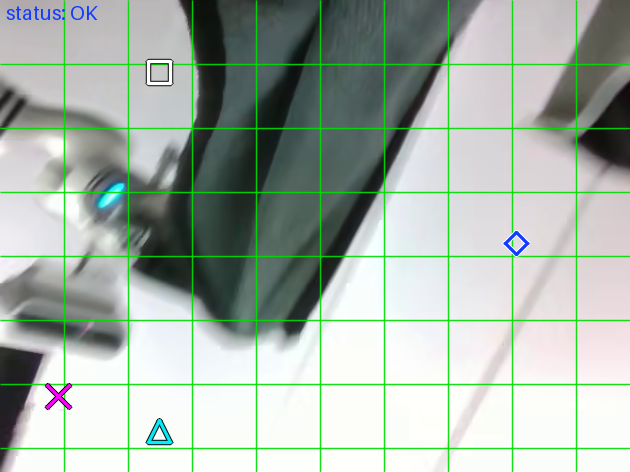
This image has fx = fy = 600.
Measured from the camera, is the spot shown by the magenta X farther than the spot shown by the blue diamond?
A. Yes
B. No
A.

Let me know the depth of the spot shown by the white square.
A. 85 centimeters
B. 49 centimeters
A.

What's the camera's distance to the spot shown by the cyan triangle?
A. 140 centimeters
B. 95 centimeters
B.

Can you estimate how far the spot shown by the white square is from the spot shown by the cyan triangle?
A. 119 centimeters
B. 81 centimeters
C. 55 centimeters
C.

